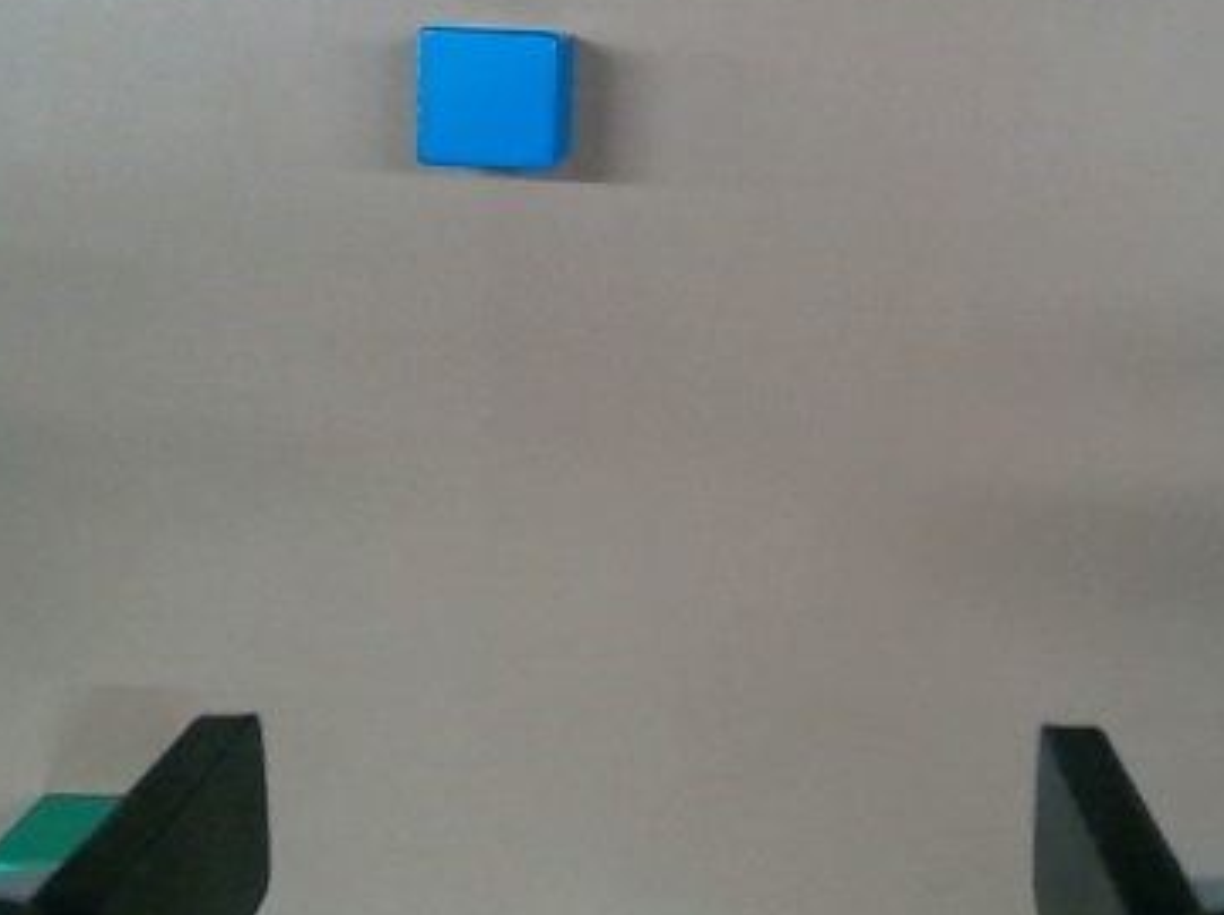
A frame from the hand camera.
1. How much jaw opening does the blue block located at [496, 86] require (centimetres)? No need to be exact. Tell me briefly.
5 centimeters or so.
